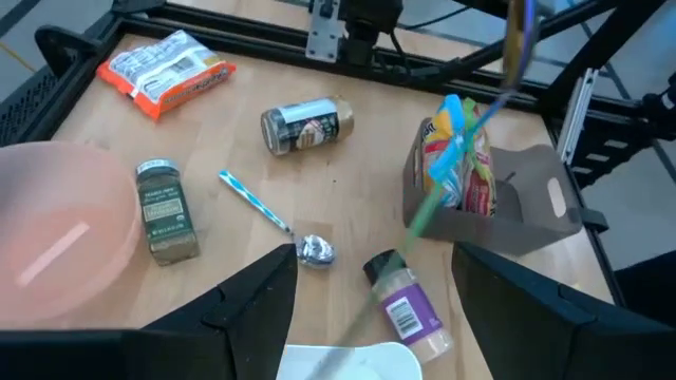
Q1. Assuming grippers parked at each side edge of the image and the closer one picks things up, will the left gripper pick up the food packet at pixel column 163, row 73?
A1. Yes.

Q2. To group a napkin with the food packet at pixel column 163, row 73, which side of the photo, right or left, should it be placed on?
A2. Left.

